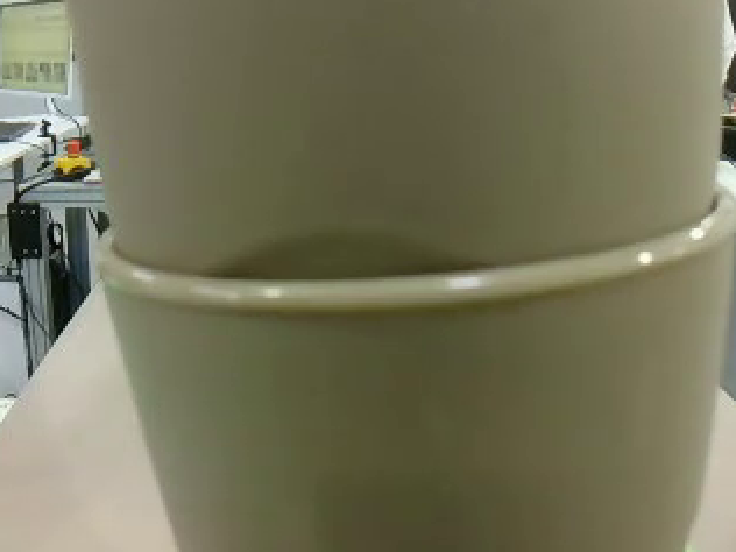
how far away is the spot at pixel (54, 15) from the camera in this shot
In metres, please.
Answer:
3.003 m
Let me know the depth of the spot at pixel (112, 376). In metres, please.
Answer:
0.691 m
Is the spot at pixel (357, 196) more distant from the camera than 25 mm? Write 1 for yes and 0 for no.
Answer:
1
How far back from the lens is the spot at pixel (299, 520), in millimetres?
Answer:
73 mm
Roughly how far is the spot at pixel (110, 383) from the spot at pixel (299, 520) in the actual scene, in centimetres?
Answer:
64.4 cm
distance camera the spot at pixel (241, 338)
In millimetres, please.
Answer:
67 mm
